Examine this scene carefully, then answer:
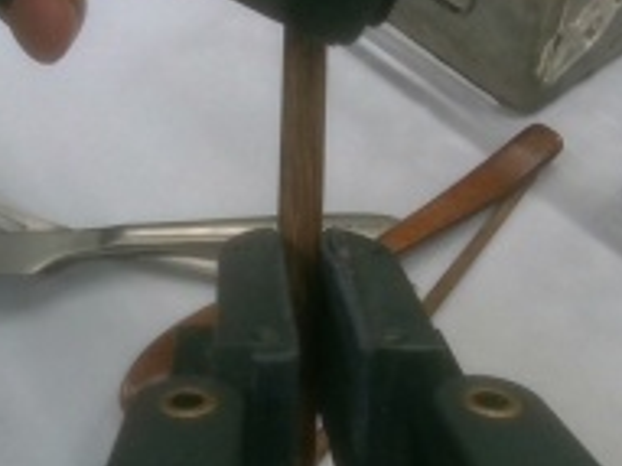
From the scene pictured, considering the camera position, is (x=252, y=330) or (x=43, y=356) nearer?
(x=252, y=330)

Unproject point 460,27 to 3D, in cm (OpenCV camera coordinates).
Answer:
(5.9, -8.1, 28.9)

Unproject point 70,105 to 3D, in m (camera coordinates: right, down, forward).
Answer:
(-0.112, -0.059, 0.320)

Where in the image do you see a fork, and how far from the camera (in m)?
[4, 219], 0.273 m

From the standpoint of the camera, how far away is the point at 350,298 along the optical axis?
8.3cm

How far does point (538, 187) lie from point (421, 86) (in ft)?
0.227

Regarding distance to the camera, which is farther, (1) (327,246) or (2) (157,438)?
(1) (327,246)

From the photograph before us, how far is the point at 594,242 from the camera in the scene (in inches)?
10.14

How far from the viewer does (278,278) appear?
86 mm

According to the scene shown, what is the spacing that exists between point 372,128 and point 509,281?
8.7 cm

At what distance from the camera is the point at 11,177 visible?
0.296m

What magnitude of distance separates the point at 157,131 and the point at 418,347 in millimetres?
250

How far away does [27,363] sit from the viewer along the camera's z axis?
0.803ft

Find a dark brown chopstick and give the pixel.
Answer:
(301, 125)

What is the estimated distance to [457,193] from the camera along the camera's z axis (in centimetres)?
26.1

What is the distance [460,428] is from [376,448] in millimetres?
13

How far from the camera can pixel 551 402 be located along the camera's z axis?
224 mm

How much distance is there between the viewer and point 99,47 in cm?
34.3

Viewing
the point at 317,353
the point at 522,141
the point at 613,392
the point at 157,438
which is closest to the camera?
the point at 157,438
